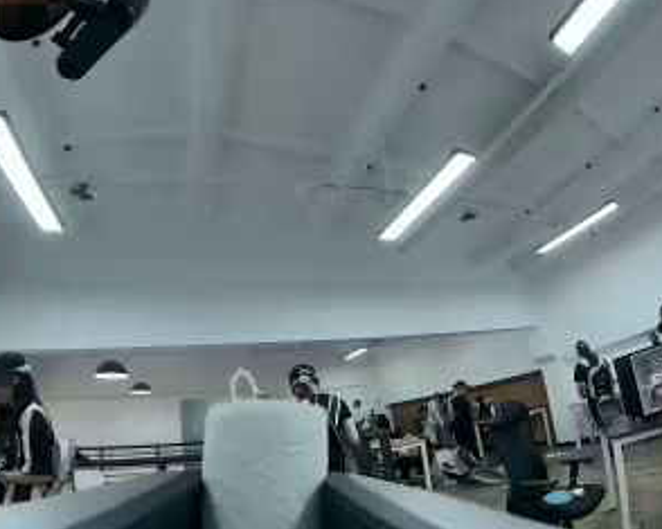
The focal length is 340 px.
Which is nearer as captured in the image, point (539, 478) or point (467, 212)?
point (539, 478)

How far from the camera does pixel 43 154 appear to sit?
91.43 inches

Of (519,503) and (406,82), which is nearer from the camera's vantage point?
(519,503)

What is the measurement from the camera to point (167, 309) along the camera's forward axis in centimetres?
328.7

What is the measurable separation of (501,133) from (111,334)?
450.0 centimetres

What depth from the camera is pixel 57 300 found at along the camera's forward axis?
2.838 m

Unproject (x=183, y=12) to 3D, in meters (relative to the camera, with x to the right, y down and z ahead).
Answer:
(-0.899, -1.715, 1.878)

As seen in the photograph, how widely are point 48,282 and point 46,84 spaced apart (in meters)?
2.091

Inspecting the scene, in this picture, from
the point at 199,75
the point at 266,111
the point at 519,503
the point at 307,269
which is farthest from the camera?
the point at 307,269

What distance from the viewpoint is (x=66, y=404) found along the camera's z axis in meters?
4.753

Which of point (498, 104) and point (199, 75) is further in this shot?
point (498, 104)

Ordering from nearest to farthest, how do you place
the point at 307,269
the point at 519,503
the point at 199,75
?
1. the point at 519,503
2. the point at 199,75
3. the point at 307,269

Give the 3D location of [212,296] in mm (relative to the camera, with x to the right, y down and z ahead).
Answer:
(-1291, 335, 3555)

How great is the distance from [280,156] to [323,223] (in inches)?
48.67

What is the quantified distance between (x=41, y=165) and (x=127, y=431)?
489.5 centimetres

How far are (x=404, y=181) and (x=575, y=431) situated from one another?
4.834 metres

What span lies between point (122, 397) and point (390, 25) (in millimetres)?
6747

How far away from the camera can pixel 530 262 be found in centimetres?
551.8

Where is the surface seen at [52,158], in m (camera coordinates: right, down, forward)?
(-2.494, -1.061, 2.453)

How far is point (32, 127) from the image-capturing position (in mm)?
2071

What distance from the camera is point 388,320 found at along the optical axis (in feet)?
14.042

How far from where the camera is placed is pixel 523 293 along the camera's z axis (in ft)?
18.200

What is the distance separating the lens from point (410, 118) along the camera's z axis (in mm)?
3097
